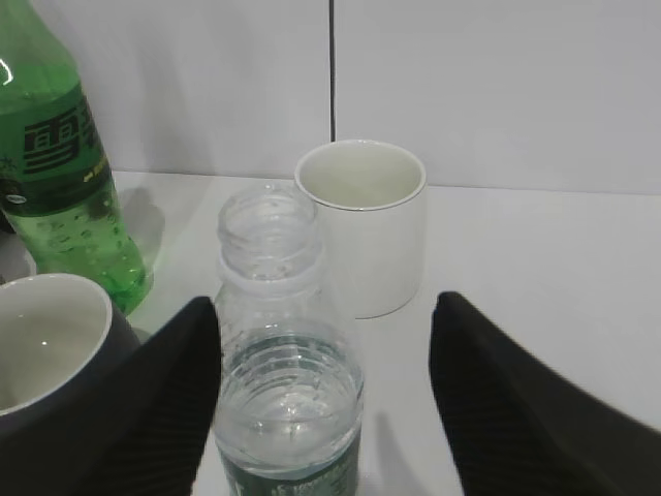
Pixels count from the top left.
Is the bottle at column 288, row 381 nearer than 0.2 m to the camera or not?
Answer:
Yes.
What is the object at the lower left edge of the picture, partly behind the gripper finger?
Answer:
It is a white, round, open-topped container that looks like a cup.
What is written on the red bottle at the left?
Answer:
The bottle at the left is green, not red, and the large character on it is 雪.
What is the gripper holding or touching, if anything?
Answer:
Nothing clearly; a clear bottle is between its fingers.
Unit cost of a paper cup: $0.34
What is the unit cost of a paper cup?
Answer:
$0.34
